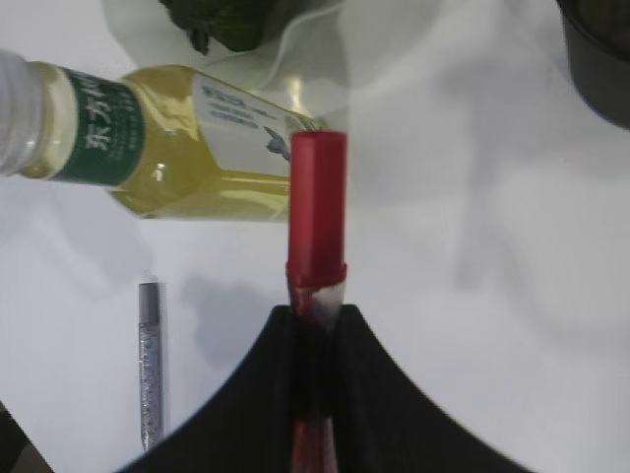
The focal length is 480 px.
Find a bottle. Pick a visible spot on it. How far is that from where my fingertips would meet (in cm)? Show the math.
Where the fingertips would meet: pixel (312, 319), depth: about 12.1 cm
Bottle: pixel (180, 145), depth: about 19.2 cm
Forward = object depth - fingertip depth = 19.2 - 12.1 = 7.1 cm
Right of the fingertips: about -5.3 cm
Down from the fingertips: about -5.4 cm
Distance = sqrt(forward^2 + right^2 + down^2) = sqrt(7.1^2 + (-5.3)^2 + (-5.4)^2) = 10.4 cm
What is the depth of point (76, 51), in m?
0.444
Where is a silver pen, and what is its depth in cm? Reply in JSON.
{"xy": [152, 433], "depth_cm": 37.8}
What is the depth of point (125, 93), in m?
0.183
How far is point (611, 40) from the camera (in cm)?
15.0
